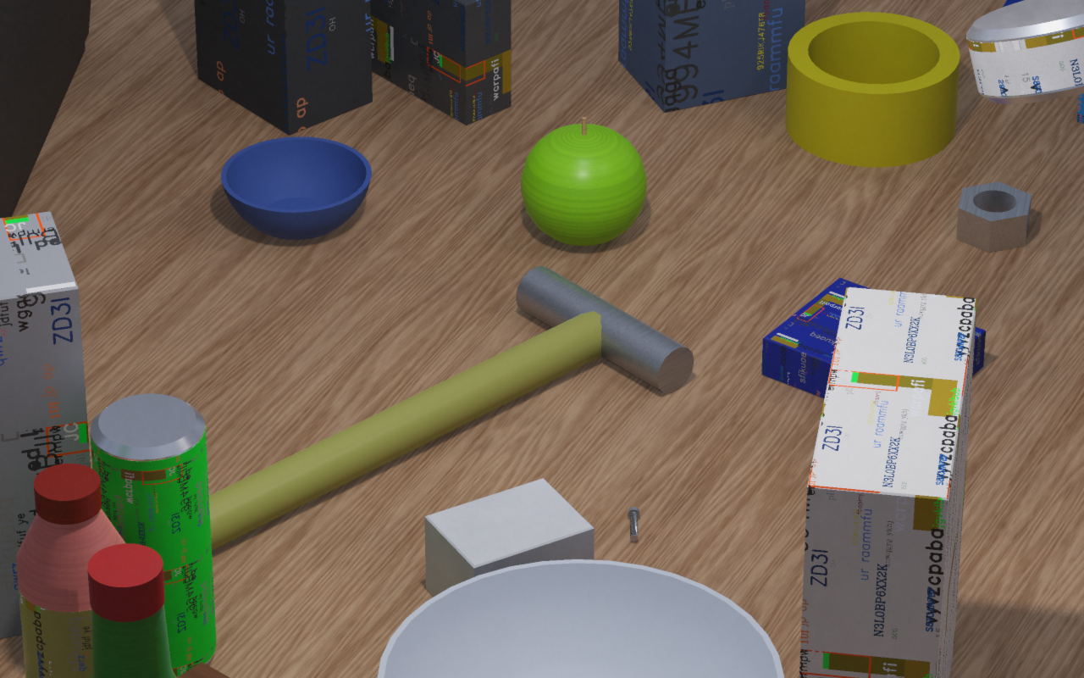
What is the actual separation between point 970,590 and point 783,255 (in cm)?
32.4

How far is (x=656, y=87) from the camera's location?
2437 millimetres

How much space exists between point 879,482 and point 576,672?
0.254 m

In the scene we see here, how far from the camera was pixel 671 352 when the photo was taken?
85.33 inches

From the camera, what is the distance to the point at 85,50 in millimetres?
2500

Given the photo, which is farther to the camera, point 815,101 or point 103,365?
point 815,101

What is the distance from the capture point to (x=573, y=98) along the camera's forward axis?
2450 mm

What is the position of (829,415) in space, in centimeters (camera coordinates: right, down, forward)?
(12.5, 3.3, 180.9)

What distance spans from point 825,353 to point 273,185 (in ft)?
1.178

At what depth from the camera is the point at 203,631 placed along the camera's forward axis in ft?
6.445

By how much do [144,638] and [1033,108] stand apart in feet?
3.076

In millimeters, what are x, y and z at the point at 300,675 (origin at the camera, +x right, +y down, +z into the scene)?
(-115, 160, 1975)

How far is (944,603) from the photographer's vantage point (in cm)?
182.1

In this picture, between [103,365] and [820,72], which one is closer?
[103,365]

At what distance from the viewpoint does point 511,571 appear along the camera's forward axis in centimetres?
196.7

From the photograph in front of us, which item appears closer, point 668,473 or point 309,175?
point 668,473

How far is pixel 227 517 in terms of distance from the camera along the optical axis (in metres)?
2.050
